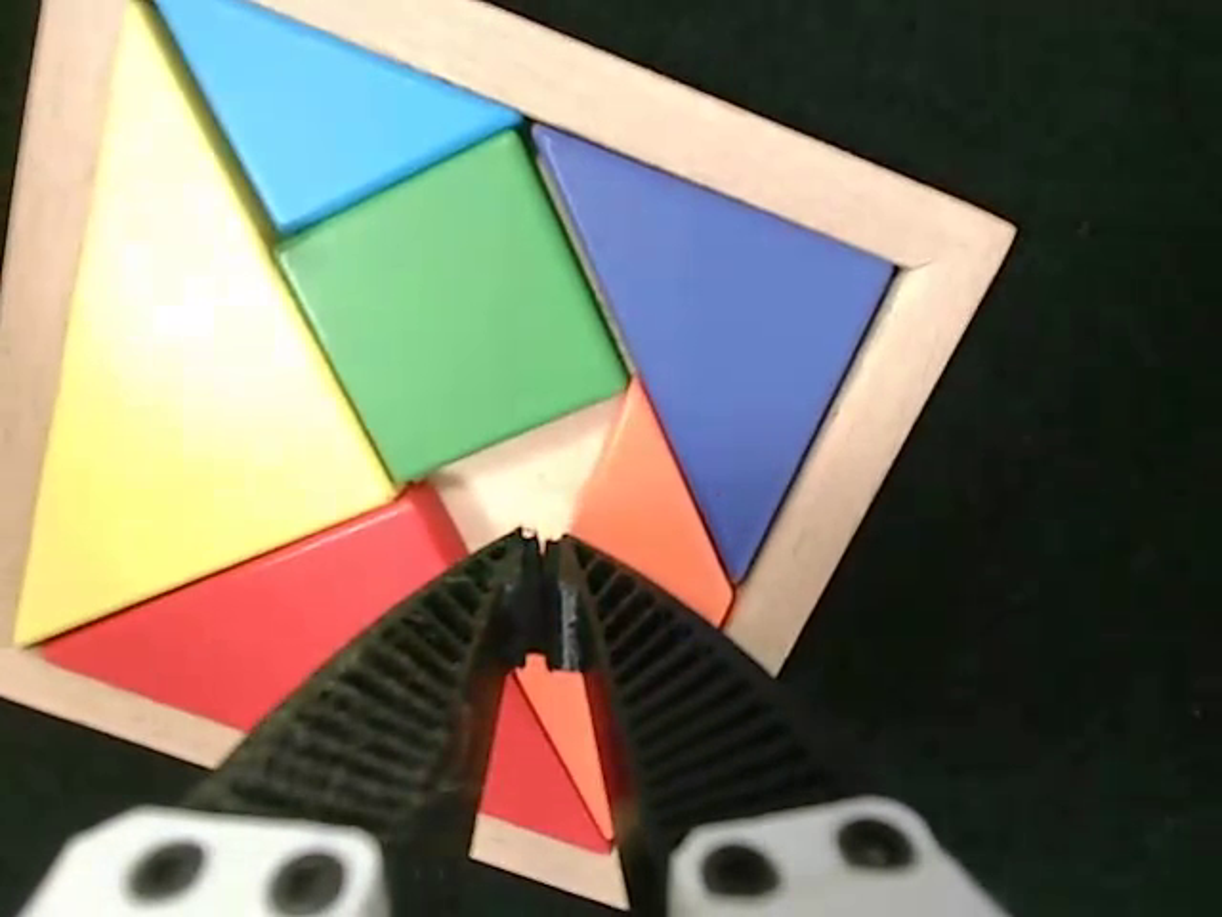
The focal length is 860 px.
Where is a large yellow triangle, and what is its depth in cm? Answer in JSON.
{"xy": [205, 447], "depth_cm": 12.6}
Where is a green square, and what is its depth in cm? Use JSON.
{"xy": [447, 300], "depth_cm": 11.8}
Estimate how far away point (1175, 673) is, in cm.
13.3
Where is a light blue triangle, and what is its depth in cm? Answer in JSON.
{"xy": [329, 123], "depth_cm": 11.2}
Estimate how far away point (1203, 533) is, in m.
0.12
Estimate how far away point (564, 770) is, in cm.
14.1
